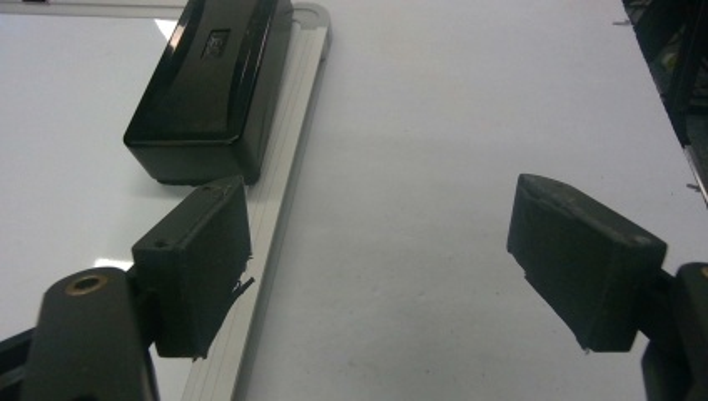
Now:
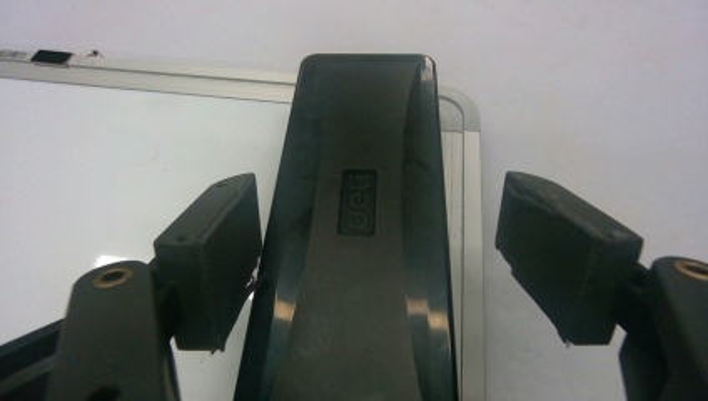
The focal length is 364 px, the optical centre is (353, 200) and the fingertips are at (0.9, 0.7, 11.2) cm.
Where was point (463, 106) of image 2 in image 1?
[318, 11]
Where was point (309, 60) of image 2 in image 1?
out of view
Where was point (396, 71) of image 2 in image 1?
out of view
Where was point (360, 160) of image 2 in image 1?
[221, 26]
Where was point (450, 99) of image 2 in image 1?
[311, 9]
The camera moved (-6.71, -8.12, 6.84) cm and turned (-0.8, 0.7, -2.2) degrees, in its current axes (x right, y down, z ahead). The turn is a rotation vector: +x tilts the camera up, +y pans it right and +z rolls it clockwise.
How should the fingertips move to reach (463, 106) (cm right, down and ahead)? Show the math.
In image 1: (318, 11)
Lens distortion: small
With the camera's turn undone = (318, 11) rotated by (0.8, -0.7, 2.2) degrees = (321, 3)
Shift in x = 321 - 463 = -142 px
Pixels from centre = 321 - 353 = -32 px
Depth = (focal length · move right - pixels from centre · move ahead) / shift = (364 · (-6.71) - (-32) · 6.84) / (-142) = (-2442.44 - (-218.88)) / (-142) = -2223.56 / (-142) = 15.7 cm
Right of the camera = (x - centre x) · depth / focal length = (463 - 353) · 15.7 / 364 = 4.7 cm
Down from the camera = (y - centre y) · depth / focal length = (106 - 200) · 15.7 / 364 = -4.1 cm
Offset = (right, down, depth) - fingertips = (4.7, -4.1, 15.7) - (0.9, 0.7, 11.2) = (3.8, -4.8, 4.5) cm
Between the fingers? no
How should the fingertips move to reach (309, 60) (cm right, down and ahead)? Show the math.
In image 1: out of view, so can't triangulate
Depth by eye ≈ 13.5 cm
Right of the camera = (x - centre x) · depth / focal length = (309 - 353) · 13.5 / 364 = -1.6 cm
Down from the camera = (y - centre y) · depth / focal length = (60 - 200) · 13.5 / 364 = -5.2 cm
Offset = (right, down, depth) - fingertips = (-1.6, -5.2, 13.5) - (0.9, 0.7, 11.2) = (-2.5, -5.9, 2.3) cm
Between the fingers? no
